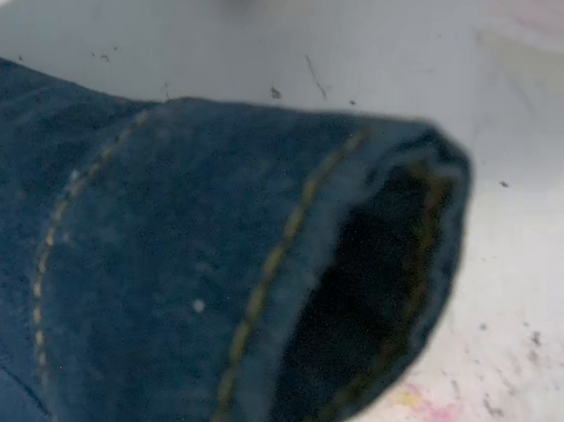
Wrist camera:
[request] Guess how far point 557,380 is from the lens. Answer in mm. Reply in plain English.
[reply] From the viewpoint of this photo, point 557,380 is 188 mm away.
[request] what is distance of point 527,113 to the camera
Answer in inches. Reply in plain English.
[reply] Point 527,113 appears at a camera distance of 7.4 in.
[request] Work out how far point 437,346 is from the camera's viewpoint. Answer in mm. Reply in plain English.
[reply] Point 437,346 is at a depth of 191 mm.
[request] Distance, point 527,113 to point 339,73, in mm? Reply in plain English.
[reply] Measured in 3D, the distance from point 527,113 to point 339,73 is 59 mm.
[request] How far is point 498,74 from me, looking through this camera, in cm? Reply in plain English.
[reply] The estimated depth of point 498,74 from the camera is 18.9 cm.
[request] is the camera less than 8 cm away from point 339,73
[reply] no
